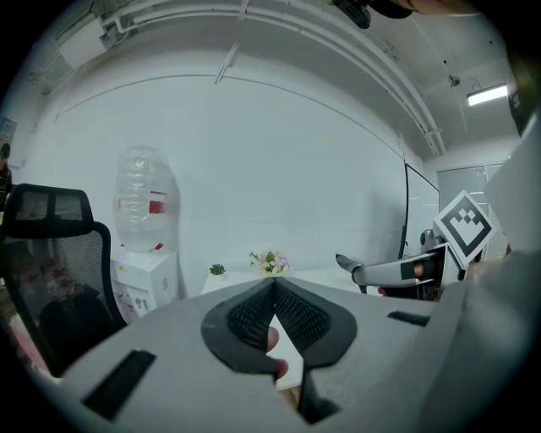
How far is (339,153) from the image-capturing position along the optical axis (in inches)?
37.10

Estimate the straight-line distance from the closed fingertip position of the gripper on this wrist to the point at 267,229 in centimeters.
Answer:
69.1

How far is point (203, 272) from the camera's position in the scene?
700 mm

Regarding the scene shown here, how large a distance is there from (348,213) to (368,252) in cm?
51.1

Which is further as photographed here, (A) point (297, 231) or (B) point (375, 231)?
(B) point (375, 231)

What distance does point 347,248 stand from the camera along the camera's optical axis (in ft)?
3.213

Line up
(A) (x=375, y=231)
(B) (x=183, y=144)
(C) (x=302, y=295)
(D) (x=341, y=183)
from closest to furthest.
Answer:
(C) (x=302, y=295) < (B) (x=183, y=144) < (D) (x=341, y=183) < (A) (x=375, y=231)

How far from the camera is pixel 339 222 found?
3.106ft

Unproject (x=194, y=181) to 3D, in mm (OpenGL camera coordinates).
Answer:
(-454, 205, -680)

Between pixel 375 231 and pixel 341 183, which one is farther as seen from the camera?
pixel 375 231

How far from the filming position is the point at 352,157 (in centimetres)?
98.3

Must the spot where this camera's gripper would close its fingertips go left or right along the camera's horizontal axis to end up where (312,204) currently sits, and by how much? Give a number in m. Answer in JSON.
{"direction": "right", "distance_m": 0.283}

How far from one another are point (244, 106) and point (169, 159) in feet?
2.033

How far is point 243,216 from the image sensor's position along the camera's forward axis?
0.761m

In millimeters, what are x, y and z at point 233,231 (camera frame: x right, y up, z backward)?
(-226, -93, -747)

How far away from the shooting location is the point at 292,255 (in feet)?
2.774

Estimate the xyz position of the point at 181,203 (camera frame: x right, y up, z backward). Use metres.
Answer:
(-0.531, 0.074, -0.662)

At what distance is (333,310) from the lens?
0.055 metres

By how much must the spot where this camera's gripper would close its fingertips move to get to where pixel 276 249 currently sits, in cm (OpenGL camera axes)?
(2.8, -16.4, -70.7)

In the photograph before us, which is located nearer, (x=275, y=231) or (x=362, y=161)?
(x=275, y=231)

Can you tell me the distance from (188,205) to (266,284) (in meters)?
0.766

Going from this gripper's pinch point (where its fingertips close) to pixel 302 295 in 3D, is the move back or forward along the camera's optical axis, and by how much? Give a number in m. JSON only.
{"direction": "back", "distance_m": 0.035}

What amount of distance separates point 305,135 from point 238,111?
0.516 metres

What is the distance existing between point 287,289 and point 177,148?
0.942 metres

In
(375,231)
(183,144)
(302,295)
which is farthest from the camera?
(375,231)

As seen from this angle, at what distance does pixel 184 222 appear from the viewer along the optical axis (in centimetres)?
67.0

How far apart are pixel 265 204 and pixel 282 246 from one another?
0.299 metres
